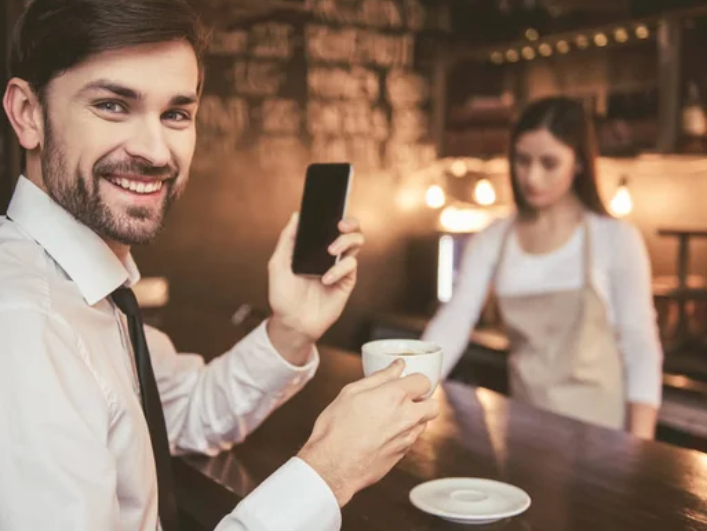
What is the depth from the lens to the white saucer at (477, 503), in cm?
127.0
